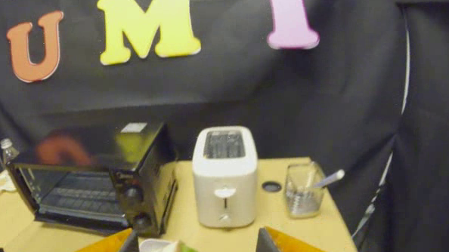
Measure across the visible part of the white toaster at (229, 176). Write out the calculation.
Real size ≈ 10.7 cm
Edges: (193, 176), (255, 176)
Size in pixels = 255 - 193 = 62 px
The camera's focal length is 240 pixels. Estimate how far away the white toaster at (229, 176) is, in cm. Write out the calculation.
Depth = focal length · real size / size in pixels = 240 · 10.7 / 62 = 41.4 cm
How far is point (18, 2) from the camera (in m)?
0.70
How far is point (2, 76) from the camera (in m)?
0.84
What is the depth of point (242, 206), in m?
0.42
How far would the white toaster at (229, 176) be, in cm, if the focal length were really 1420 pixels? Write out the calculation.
Depth = focal length · real size / size in pixels = 1420 · 10.7 / 62 = 245.1 cm
